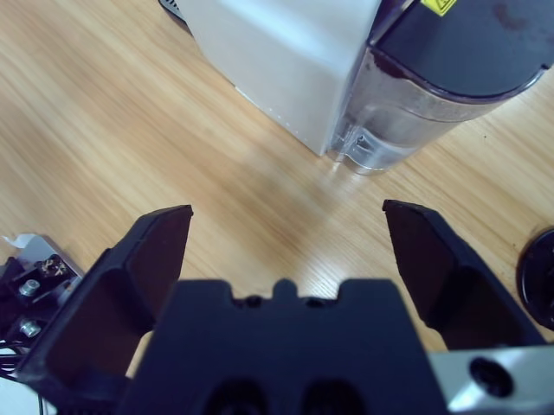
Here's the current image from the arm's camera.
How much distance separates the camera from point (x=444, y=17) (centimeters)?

11.3

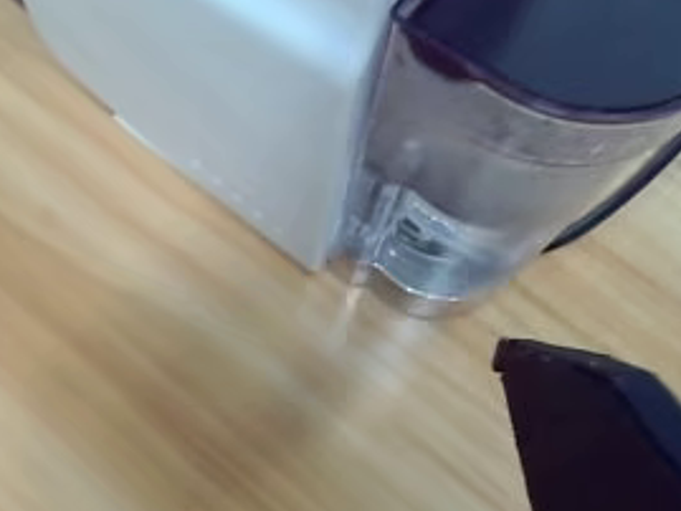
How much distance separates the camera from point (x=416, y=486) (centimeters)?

31.5

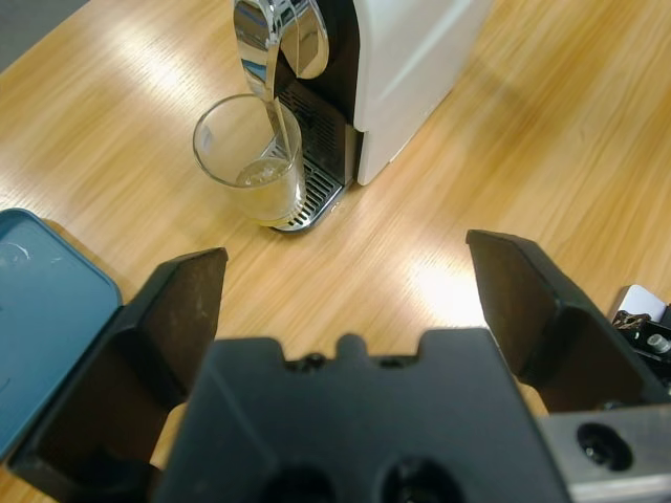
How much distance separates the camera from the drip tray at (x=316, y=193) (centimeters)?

29.4

